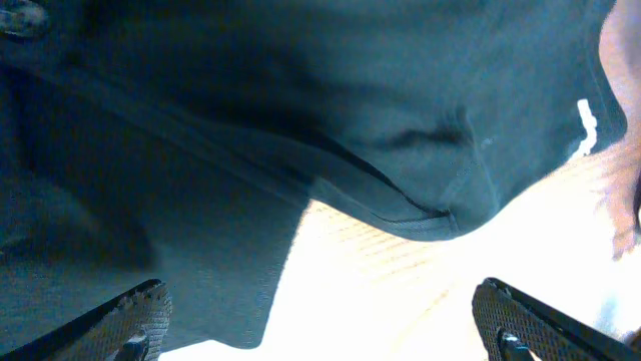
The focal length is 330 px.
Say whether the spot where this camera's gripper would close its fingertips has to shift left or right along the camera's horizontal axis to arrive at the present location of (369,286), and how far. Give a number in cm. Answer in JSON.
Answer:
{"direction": "right", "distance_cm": 2.6}

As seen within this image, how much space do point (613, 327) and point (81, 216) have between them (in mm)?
483

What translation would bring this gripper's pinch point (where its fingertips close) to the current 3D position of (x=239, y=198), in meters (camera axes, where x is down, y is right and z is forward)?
(-0.027, -0.034, 0.041)

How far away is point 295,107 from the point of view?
141 millimetres

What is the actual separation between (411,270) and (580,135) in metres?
0.16

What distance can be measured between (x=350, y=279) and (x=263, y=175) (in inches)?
2.88

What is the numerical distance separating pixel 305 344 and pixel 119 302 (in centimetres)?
11.0

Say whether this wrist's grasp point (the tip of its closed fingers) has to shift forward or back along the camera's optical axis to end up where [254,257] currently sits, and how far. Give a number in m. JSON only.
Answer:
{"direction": "forward", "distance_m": 0.048}

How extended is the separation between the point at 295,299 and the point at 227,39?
118mm

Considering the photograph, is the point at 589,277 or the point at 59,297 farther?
the point at 589,277

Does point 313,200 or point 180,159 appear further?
point 313,200

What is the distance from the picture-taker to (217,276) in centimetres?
13.6

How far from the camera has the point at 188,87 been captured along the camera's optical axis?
121 millimetres

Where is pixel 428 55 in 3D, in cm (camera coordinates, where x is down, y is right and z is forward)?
(-6.6, 5.5, 17.0)

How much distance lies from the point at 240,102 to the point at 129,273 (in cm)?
7.7

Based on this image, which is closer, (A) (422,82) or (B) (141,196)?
(B) (141,196)

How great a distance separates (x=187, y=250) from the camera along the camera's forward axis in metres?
0.13

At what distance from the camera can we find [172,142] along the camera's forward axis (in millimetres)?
121

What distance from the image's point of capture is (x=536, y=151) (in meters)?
0.23

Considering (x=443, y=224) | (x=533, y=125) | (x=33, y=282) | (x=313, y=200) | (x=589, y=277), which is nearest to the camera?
(x=33, y=282)

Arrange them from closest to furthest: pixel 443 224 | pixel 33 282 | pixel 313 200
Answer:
pixel 33 282, pixel 313 200, pixel 443 224

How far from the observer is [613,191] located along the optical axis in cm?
30.2

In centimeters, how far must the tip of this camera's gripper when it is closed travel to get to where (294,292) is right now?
6.4

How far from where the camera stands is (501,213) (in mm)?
224

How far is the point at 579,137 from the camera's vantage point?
23.2cm

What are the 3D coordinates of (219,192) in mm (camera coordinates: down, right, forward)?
(4, -42, 132)

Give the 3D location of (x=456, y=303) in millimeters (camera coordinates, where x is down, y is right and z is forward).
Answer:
(81, 88, 215)
